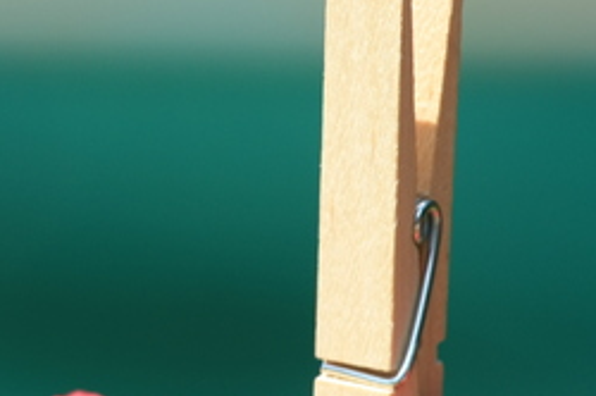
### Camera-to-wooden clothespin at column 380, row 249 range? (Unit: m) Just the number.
0.240

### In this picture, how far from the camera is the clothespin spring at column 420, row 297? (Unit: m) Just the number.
0.247

